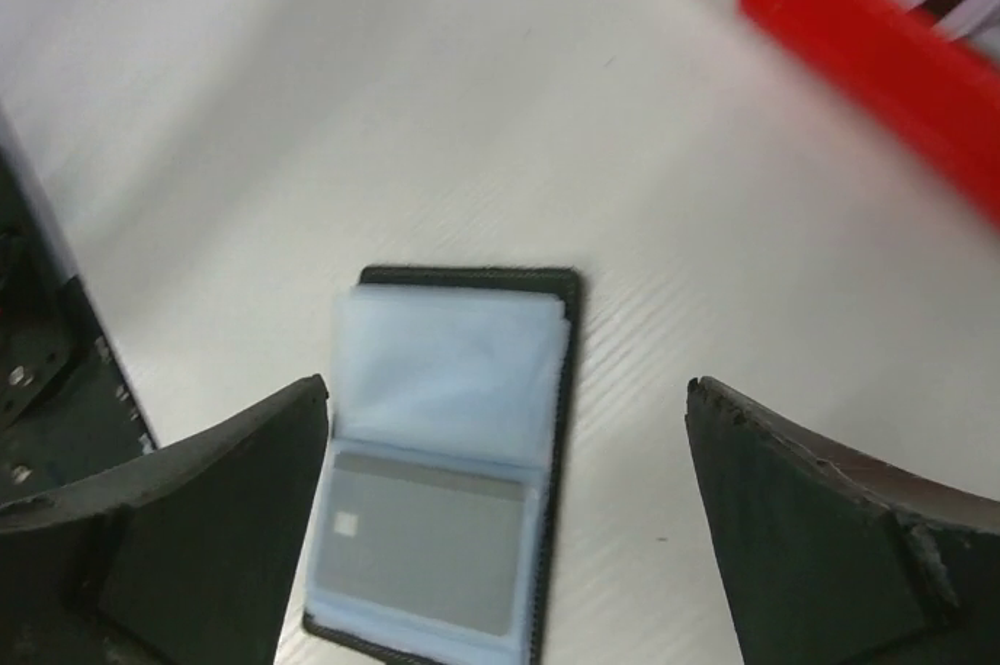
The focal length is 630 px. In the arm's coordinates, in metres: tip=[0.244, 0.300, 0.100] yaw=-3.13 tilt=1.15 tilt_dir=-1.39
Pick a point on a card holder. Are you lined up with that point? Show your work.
Card holder: at (430, 552)
Going straight down, the gripper lands at: (593, 416)
Offset right in the image ≈ -0.068 m
Offset up in the image ≈ -0.050 m
Image right, in the arm's axes = (cos(yaw), sin(yaw)) = (cos(-3.13), sin(-3.13)) = (-1.000, -0.012)
Image up, in the arm's axes = (-sin(yaw), cos(yaw)) = (0.012, -1.000)
Move = offset right × image right + offset up × image up = -0.068 × (-1.000, -0.012) + (-0.050) × (0.012, -1.000) = (0.067, 0.051) m
New position = tip + move = (0.244, 0.300) + (0.067, 0.051) = (0.311, 0.351) m
Distance to move = √(0.067² + 0.051²) = 0.084 m
Lined up (within 0.02 m)? 0.084 ≥ 0.02, so no
